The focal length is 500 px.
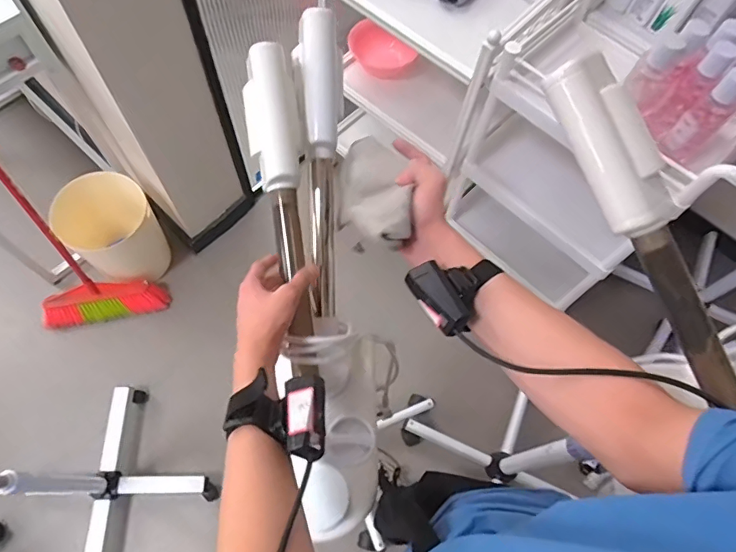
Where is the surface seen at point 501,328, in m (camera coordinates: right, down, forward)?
(0.123, 0.048, 0.460)

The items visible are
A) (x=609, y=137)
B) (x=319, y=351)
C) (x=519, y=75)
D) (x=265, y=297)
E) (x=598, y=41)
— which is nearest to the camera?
(x=609, y=137)

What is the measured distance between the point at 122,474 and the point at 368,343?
1026mm

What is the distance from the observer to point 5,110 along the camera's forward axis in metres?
1.57

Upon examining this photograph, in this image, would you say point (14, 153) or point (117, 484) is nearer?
point (117, 484)

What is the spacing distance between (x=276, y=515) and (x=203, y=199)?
1.18 meters

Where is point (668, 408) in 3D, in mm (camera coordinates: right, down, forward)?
(218, 96, 366)

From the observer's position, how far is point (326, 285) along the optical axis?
2.070ft

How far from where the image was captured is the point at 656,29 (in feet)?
3.85

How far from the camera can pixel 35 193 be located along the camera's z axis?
1.71m

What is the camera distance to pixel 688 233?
5.646 ft

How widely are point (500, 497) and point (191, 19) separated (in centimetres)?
107.6

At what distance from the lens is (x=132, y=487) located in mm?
1301

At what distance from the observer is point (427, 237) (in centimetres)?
51.3

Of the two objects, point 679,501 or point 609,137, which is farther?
point 609,137

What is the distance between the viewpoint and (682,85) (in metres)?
0.92

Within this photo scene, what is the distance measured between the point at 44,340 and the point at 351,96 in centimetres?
118.0

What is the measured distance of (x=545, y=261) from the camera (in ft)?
4.80

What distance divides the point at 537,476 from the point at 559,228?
2.132 feet

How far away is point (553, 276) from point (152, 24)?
1.19 metres

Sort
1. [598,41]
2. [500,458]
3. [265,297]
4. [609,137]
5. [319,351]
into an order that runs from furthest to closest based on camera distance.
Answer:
[500,458], [598,41], [319,351], [265,297], [609,137]

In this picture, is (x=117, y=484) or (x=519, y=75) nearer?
(x=519, y=75)

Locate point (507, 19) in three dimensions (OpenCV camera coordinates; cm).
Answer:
(34.3, -63.3, 123.5)
